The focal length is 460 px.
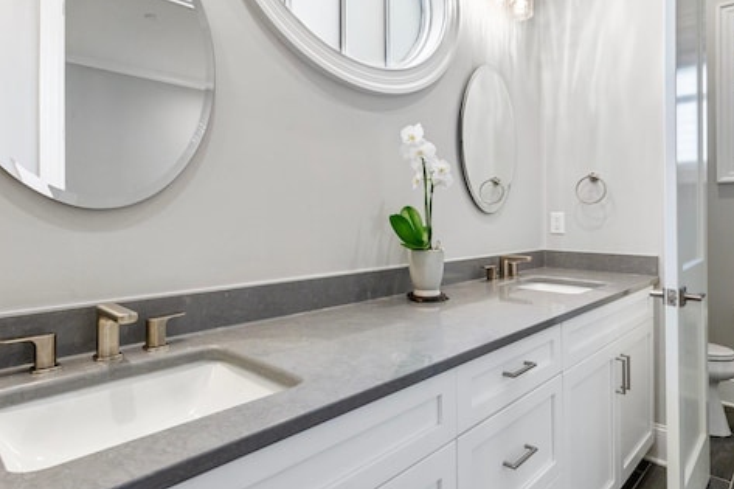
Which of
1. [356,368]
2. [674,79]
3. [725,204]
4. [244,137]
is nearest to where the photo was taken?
[356,368]

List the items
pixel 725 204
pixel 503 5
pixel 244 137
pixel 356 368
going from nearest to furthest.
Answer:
pixel 356 368 → pixel 244 137 → pixel 503 5 → pixel 725 204

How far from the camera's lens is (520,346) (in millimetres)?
1271

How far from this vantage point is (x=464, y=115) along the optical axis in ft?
6.79

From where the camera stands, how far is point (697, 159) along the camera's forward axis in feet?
6.07

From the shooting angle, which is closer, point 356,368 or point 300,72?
point 356,368

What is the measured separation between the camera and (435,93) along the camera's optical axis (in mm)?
1922

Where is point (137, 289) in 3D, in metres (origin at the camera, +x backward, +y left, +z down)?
(-1.03, 0.52, 0.10)

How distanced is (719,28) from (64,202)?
3709mm

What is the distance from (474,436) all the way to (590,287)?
4.06 ft

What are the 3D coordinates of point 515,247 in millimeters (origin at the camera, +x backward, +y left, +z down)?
(-2439, -753, 8)

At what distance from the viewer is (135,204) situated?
1.02 meters

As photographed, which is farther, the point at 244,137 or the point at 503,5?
the point at 503,5

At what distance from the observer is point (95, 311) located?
37.5 inches

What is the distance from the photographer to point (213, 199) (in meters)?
1.17

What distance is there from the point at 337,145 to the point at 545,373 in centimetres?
92

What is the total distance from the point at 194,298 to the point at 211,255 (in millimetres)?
119

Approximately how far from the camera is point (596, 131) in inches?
97.7

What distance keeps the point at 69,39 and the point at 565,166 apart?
2.40m

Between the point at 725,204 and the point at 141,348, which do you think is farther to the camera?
the point at 725,204

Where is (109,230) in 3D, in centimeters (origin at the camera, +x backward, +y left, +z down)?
(-99, 57, -3)

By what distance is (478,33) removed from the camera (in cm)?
218

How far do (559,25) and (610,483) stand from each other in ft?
7.23
